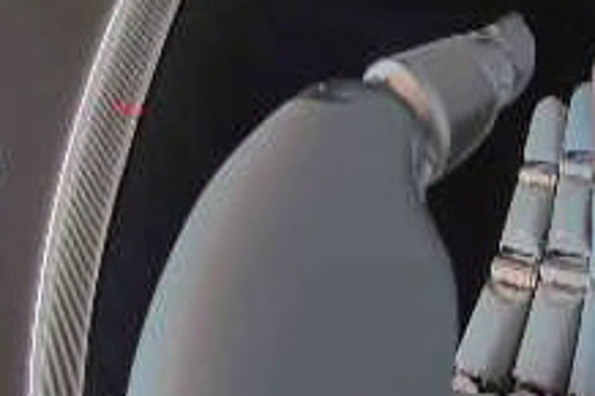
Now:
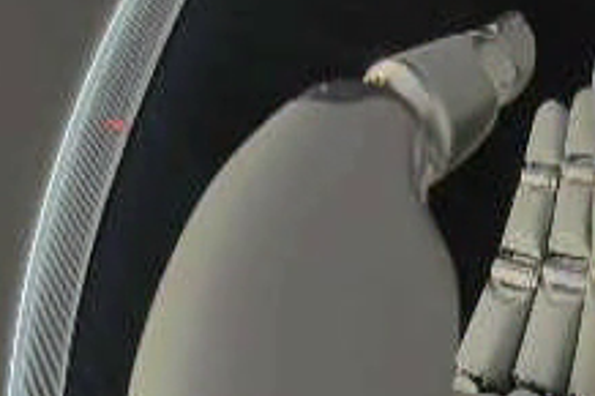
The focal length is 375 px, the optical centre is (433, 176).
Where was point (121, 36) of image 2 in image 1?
[125, 20]
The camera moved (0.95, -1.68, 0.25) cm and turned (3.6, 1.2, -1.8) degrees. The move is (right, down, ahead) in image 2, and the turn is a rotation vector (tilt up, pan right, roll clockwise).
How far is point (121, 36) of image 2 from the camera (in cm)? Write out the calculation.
Same point in image 1: (125, 20)
Lens distortion: too large to triangulate
Depth by eye ≈ 98.5 cm
